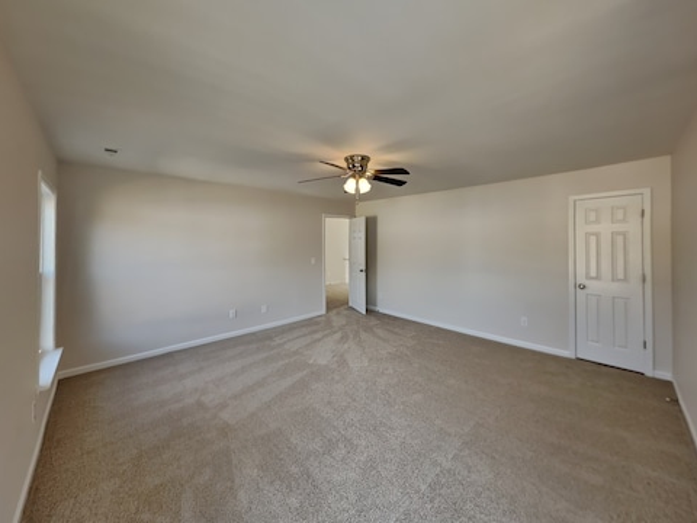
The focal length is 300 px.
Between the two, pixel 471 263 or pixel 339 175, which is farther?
pixel 471 263

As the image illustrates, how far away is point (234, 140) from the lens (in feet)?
8.58

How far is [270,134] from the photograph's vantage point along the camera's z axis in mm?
2449

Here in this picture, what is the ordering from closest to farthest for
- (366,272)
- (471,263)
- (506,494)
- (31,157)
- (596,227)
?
(506,494) → (31,157) → (596,227) → (471,263) → (366,272)

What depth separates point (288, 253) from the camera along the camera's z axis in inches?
206

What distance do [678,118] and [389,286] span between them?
171 inches

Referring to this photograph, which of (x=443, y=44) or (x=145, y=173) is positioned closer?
(x=443, y=44)

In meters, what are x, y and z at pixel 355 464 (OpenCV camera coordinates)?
(0.06, 1.30, 1.92)

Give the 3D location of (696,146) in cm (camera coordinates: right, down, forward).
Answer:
(248, -82, 195)

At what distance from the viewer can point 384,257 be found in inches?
230

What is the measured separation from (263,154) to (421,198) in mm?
3002

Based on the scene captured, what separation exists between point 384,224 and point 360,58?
439cm

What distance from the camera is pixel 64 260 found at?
11.0 ft

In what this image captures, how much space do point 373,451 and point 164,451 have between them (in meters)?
1.43

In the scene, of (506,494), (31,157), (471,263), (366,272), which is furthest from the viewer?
(366,272)

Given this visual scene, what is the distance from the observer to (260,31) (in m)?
1.31

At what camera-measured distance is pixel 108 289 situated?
3625mm

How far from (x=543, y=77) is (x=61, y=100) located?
2.91m

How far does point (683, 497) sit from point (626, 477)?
0.24 meters

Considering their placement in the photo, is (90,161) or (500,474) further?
(90,161)

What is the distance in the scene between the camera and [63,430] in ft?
7.85

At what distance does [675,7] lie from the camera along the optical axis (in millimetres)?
1090

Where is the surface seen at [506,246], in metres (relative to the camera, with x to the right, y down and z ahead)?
(2.25, -0.22, 4.05)
